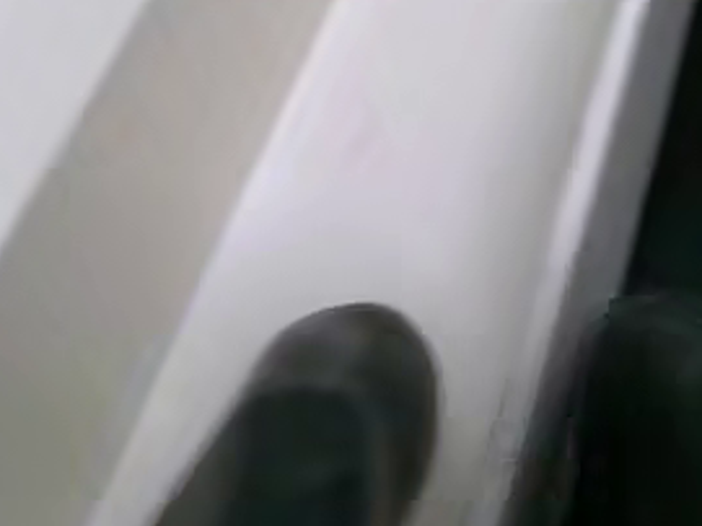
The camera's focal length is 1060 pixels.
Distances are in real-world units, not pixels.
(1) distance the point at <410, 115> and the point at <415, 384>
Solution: 6.0 centimetres
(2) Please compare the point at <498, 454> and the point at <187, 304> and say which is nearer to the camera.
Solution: the point at <498, 454>
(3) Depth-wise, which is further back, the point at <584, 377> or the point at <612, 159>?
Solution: the point at <612, 159>
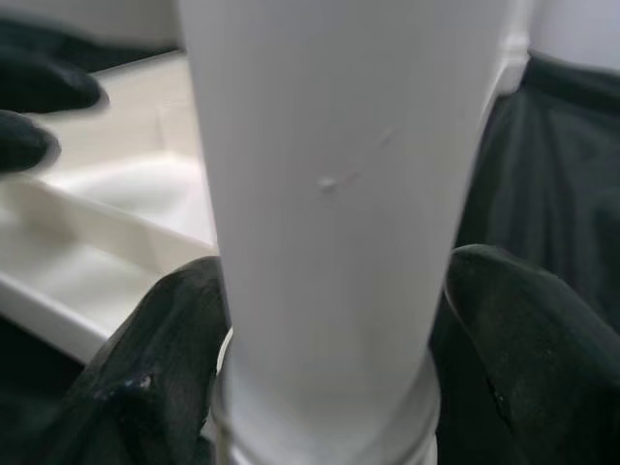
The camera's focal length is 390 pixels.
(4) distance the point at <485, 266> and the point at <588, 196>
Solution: 29.6 centimetres
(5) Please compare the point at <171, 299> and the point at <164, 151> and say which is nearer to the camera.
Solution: the point at <171, 299>
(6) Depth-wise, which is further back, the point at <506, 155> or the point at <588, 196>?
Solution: the point at <506, 155>
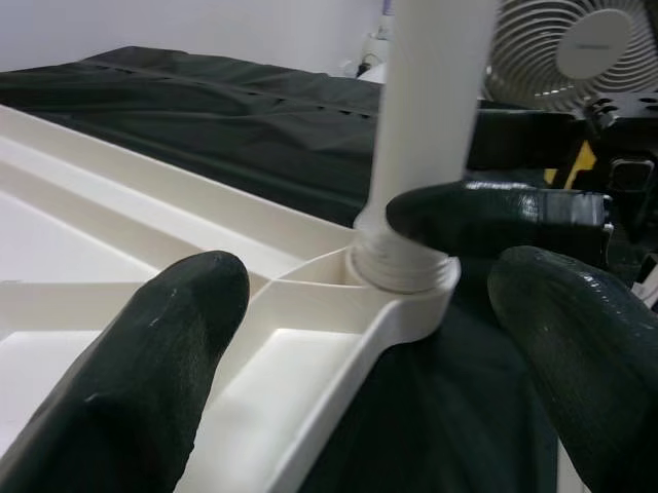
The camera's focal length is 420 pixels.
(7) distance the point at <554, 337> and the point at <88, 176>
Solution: 32.9 centimetres
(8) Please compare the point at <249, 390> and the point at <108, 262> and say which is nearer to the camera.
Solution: the point at <249, 390>
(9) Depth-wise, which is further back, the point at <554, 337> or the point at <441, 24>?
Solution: the point at <441, 24>
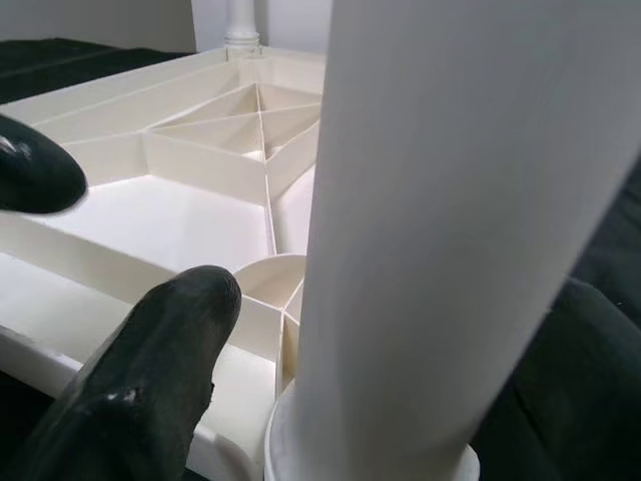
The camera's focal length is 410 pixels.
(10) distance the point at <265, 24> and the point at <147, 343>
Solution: 61.3 centimetres
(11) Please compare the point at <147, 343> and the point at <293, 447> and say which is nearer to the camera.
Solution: the point at <147, 343>
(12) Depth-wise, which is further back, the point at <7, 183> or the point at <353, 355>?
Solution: the point at <7, 183>
